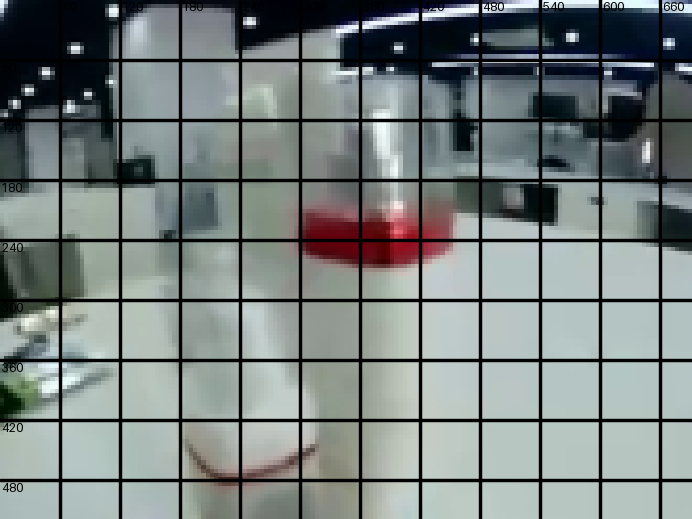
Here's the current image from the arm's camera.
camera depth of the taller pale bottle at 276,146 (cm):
14.7
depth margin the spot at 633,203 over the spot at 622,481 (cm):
158.6
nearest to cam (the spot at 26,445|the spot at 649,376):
spot at 26,445
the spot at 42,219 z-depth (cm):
157.6
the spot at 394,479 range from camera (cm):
13.2
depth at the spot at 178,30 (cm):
409.2
